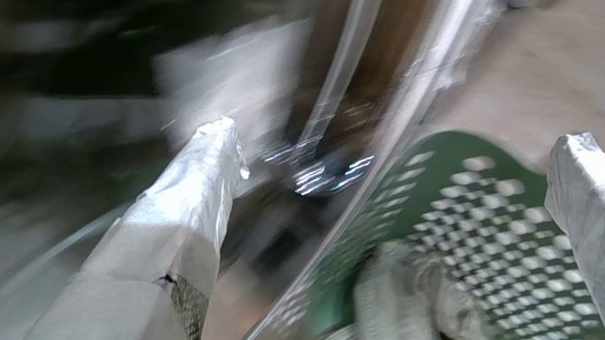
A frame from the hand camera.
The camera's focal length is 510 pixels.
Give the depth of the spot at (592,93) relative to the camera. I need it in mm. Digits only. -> 1082
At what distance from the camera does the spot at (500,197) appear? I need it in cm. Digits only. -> 54.7
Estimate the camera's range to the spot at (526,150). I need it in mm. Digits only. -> 964
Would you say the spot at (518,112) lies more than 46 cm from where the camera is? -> Yes.
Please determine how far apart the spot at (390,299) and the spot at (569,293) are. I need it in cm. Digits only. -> 21.9
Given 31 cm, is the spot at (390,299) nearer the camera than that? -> No.
